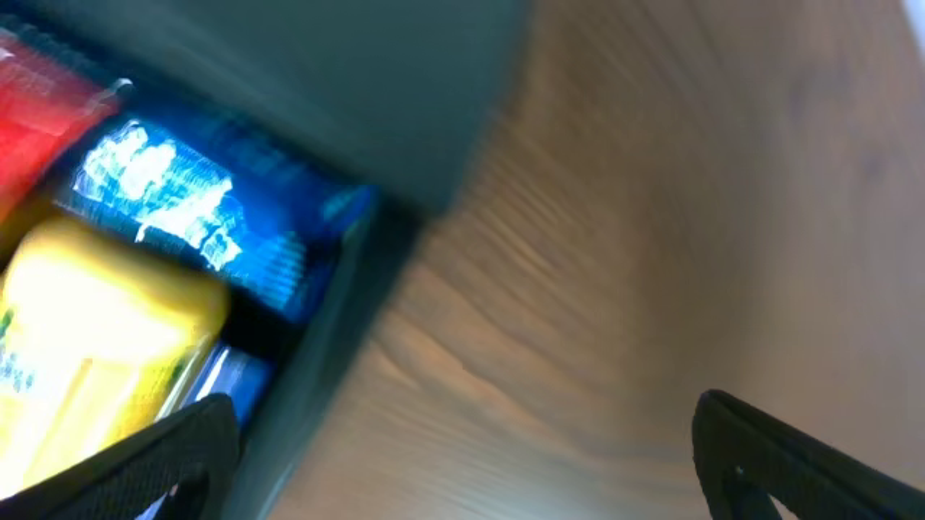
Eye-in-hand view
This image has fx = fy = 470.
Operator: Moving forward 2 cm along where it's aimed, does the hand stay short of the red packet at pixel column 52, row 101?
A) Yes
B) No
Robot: A
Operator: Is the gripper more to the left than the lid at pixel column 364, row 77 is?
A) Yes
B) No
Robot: B
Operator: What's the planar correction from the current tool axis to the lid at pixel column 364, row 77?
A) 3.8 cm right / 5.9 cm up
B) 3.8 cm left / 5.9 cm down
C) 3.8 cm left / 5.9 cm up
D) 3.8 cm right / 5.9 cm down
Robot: C
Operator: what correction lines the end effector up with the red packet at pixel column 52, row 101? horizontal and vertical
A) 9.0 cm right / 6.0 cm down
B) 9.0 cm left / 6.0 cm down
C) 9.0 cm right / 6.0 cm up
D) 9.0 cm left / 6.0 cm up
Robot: D
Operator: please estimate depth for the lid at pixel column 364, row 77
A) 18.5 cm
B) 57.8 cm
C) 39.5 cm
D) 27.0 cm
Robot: A
